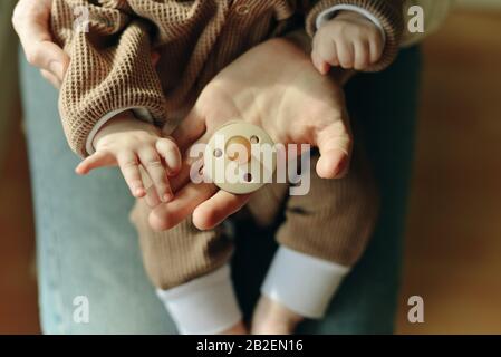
Depth-wise, of pixel <384, 242> and pixel <13, 198>, the nearer is pixel <384, 242>.
distance from pixel <13, 198> to the blue denim jeans at <114, 252> is roughly 194 mm
The distance between the lens and the white ribbed cuff at <302, 282> is 701 mm.
